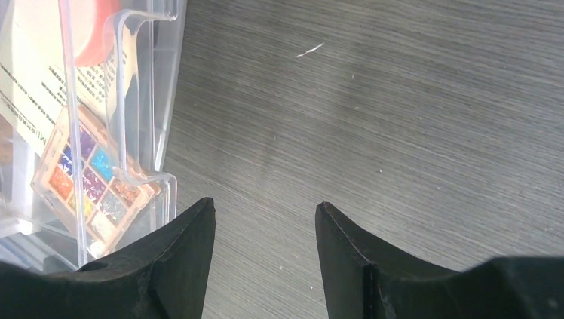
Measured in 3D, the distance from the tray at (168, 97) to the palette at (94, 184) is seventeen centimetres.
Looking at the tray at (168, 97) and the palette at (94, 184), what sits nearer the lens is the palette.
The surface at (137, 289) lies at roughly six centimetres from the camera.
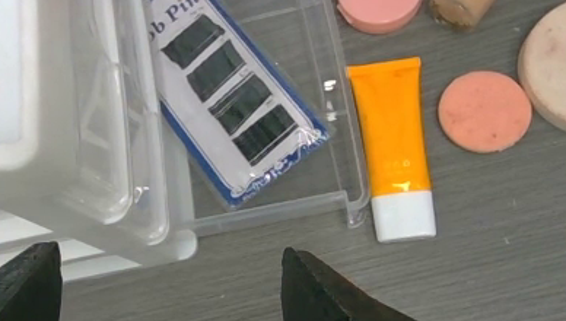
Measured in 3D, the distance from the small peach compact at (485, 110) to the surface at (136, 121) is twenty-two centimetres.
The orange tube at (393, 145) lies at roughly forty centimetres from the camera.
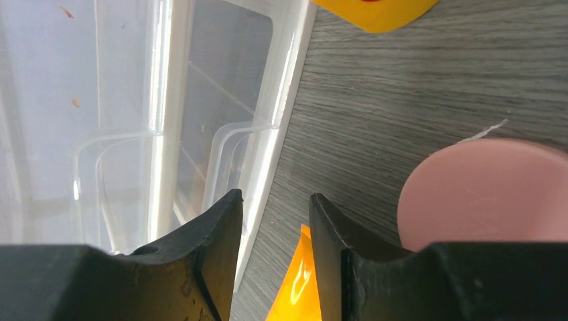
Measured in 3D, the distance from the pink compact at (482, 194) to the orange tube at (295, 287) is eleven centimetres.
The pink compact at (482, 194) lies at roughly eight centimetres from the camera.
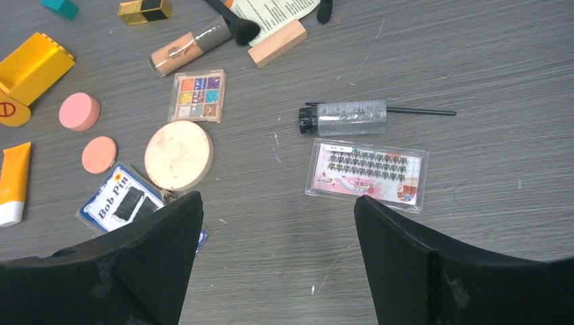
Measured in 3D, the distance from the surface at (188, 101) to the big compact at (179, 154) is eight centimetres.
The surface at (189, 263) lies at roughly thirteen centimetres from the camera.
